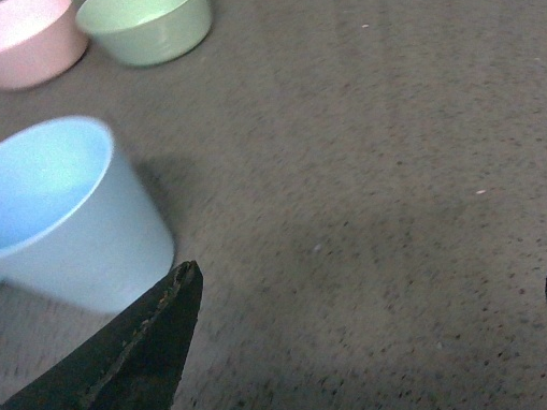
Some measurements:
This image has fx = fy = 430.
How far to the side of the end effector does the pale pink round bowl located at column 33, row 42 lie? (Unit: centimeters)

left by 27 cm

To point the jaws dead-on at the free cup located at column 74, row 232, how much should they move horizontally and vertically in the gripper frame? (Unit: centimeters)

left by 11 cm / down by 3 cm

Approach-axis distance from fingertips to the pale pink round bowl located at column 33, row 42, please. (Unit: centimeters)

approximately 30 cm

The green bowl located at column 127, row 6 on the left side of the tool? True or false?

true

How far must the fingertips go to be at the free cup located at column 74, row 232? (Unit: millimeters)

approximately 127 mm

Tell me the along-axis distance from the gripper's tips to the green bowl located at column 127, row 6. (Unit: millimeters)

approximately 366 mm

